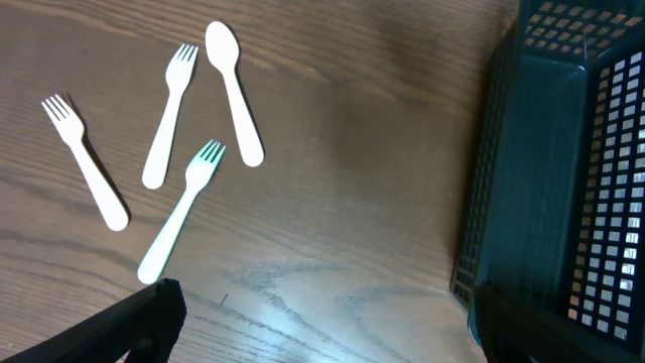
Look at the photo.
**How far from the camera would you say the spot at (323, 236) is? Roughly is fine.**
33 cm

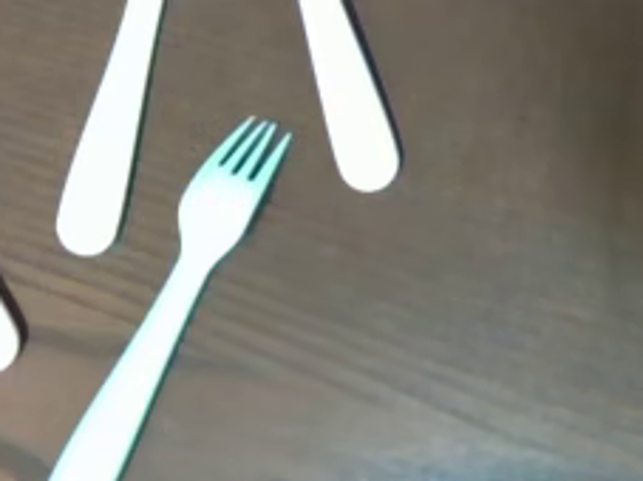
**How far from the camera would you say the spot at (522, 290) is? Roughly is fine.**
32 cm

